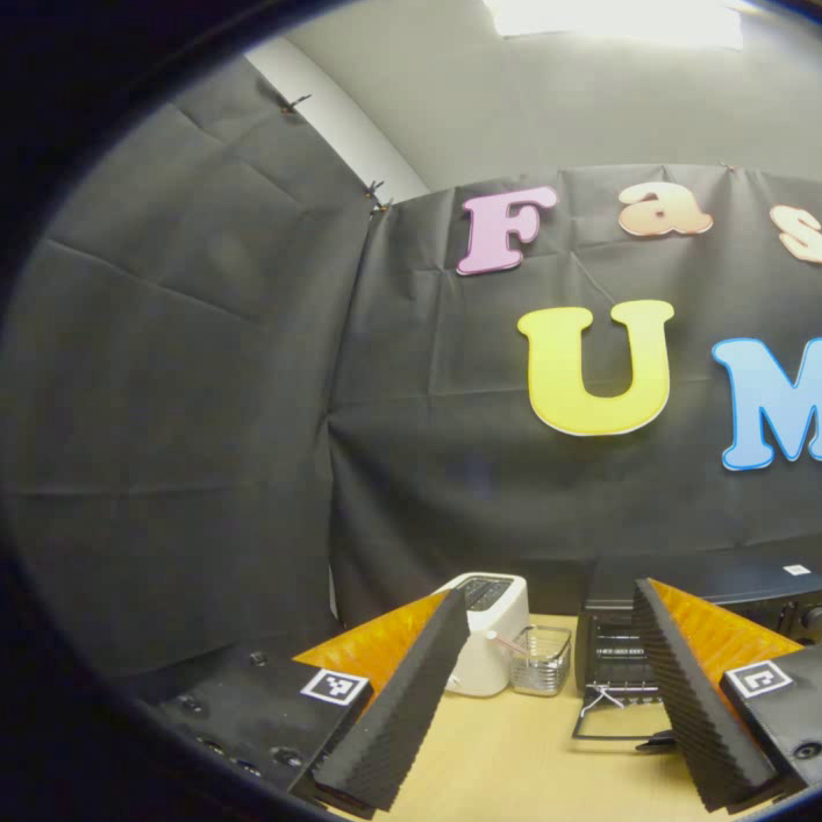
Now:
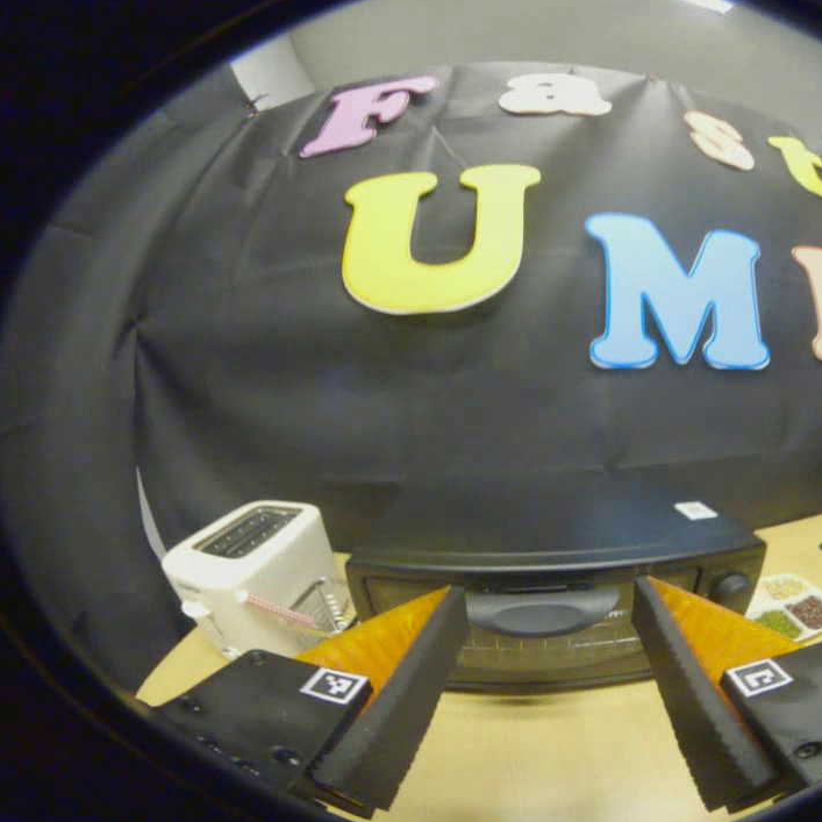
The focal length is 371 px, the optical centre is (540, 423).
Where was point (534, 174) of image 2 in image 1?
[668, 309]
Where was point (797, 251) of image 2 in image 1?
out of view
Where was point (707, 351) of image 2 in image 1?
[812, 448]
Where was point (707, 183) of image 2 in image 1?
[800, 288]
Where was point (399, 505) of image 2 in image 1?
[598, 574]
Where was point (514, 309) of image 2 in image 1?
[664, 427]
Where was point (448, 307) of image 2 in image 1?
[618, 431]
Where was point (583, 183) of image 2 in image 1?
[703, 307]
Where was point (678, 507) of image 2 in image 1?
[785, 568]
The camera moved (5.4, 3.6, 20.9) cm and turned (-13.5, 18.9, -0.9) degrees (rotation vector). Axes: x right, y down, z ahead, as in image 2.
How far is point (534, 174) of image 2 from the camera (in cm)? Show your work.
In image 1: (668, 309)
Lens distortion: too large to triangulate
Depth ≈ 53.9 cm
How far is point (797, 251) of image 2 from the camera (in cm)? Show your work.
In image 1: out of view, so can't triangulate
Depth ≈ 60.2 cm
